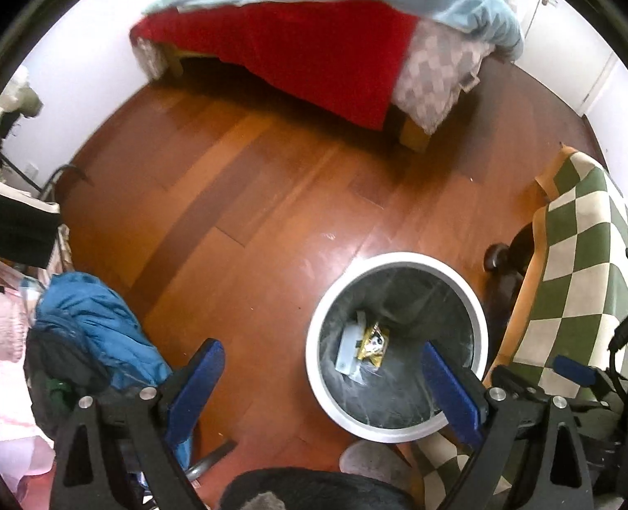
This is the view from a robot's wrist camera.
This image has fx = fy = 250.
Find the yellow snack packet and give the pixel.
column 373, row 343
Point to the round white trash bin, then give the depth in centimetres.
column 395, row 260, 31.9 cm
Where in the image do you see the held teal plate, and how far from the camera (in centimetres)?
not found
Give the pixel coordinates of a red cover.
column 311, row 51
